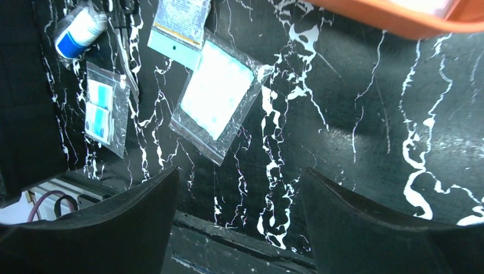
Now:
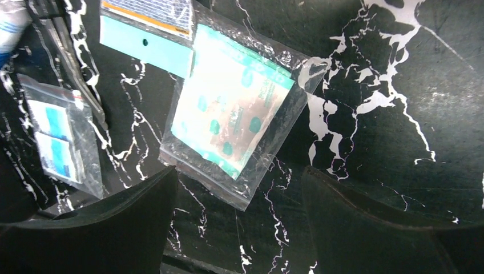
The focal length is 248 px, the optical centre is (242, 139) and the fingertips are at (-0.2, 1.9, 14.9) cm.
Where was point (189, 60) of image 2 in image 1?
[198, 60]
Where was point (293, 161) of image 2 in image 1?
[252, 129]
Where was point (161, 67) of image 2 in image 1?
[181, 63]
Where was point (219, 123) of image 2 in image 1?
[210, 100]
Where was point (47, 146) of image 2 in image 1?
[92, 113]
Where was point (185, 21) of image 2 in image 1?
[199, 38]
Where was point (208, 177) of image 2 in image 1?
[199, 140]
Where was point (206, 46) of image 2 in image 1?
[208, 53]
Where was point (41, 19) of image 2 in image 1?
[113, 28]
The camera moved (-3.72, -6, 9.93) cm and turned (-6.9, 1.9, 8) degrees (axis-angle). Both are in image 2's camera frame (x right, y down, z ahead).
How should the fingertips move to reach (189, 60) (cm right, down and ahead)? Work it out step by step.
In image 1: (198, 60)
Lens distortion: small
Corrected for the turn = (198, 60) rotated by (6.9, -1.9, -8) degrees = (174, 33)
Disparity in y = 33 − 60 = -27 px
Pixels from centre = 33 − 139 = -106 px
Depth = (focal length × move down − pixels from centre × move ahead) / disparity = (248 × (-6) − (-106) × 9.93) / (-27) = (-1488 − (-1052.58)) / (-27) = -435.42 / (-27) = 16.1 cm
Right of the camera = (x − centre x) × depth / focal length = (189 − 242) × 16.1 / 248 = -3.4 cm
Down from the camera = (y − centre y) × depth / focal length = (60 − 139) × 16.1 / 248 = -5.1 cm
Offset = (right, down, depth) − fingertips = (-3.4, -5.1, 16.1) − (-0.2, 1.9, 14.9) = (-3.2, -7.0, 1.2) cm
Between the fingers? no
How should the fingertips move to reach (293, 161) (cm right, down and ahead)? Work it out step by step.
In image 1: (252, 129)
Lens distortion: small
Corrected for the turn = (252, 129) rotated by (6.9, -1.9, -8) degrees = (240, 98)
Disparity in y = 98 − 161 = -63 px
Pixels from centre = 98 − 139 = -41 px
Depth = (focal length × move down − pixels from centre × move ahead) / disparity = (248 × (-6) − (-41) × 9.93) / (-63) = (-1488 − (-407.13)) / (-63) = -1080.87 / (-63) = 17.2 cm
Right of the camera = (x − centre x) × depth / focal length = (293 − 242) × 17.2 / 248 = 3.5 cm
Down from the camera = (y − centre y) × depth / focal length = (161 − 139) × 17.2 / 248 = 1.5 cm
Offset = (right, down, depth) − fingertips = (3.5, 1.5, 17.2) − (-0.2, 1.9, 14.9) = (3.7, -0.4, 2.3) cm
Between the fingers? no
